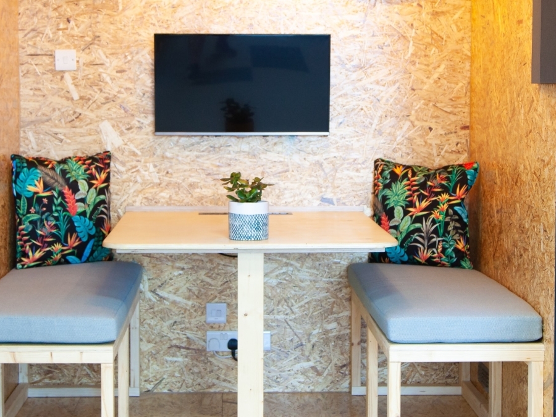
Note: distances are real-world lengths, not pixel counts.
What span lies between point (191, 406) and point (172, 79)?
53.6 inches

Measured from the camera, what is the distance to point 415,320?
2116 mm

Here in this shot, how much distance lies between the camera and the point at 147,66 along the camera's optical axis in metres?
2.88

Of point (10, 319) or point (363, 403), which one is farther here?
point (363, 403)

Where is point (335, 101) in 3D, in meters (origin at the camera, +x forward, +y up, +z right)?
(2.94, 0.46, 0.25)

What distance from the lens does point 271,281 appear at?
2.99 m

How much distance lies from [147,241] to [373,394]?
1.04m

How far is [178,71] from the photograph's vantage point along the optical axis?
284cm

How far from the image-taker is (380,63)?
2935 millimetres

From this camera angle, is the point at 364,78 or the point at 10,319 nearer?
the point at 10,319

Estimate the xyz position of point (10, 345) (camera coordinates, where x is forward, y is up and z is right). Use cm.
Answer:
(207, -42, -82)

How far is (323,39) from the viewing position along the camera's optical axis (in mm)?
2872

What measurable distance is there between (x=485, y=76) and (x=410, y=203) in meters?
0.58

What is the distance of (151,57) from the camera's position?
9.42 feet

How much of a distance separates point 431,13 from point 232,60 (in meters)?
0.86

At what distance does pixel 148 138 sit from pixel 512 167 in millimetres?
1459

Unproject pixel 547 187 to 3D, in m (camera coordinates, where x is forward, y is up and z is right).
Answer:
(2.14, 0.06, 0.82)

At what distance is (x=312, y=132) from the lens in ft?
9.51

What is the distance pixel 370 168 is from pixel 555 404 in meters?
1.25

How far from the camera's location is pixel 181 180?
116 inches

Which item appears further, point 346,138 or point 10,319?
point 346,138
